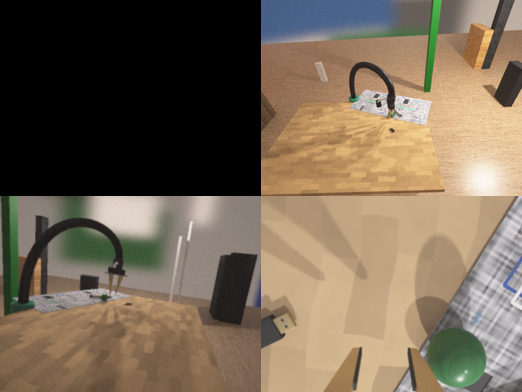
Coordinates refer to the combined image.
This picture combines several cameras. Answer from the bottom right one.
(1) Is the surface at [341, 353] farther from the camera than the ball located at [456, 357], or is it the other way around? Answer in JSON.
Solution: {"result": "surface at [341, 353]"}
(2) what is distance of the USB stick located at [261, 333] to the camera
I need it in inches. Answer in JSON.
Solution: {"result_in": 6.7}
(3) I'd like the distance from the camera to the surface at [359, 199]. I need it in inches. Answer in JSON.
Solution: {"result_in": 6.5}
(4) What is the depth value of the surface at [307, 252] in inches? Answer in JSON.
Solution: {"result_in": 6.6}
(5) How far back from the lens is the surface at [262, 334] in inches? Answer in JSON.
Solution: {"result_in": 6.7}
(6) Based on this photo, what's the distance between the surface at [307, 252] and the USB stick located at [261, 333] in inches? Answer in JSON.
Solution: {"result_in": 2.6}
(7) Please give distance of the ball located at [456, 357] from the surface at [359, 199]. I need it in inches. Answer in JSON.
Solution: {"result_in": 4.8}
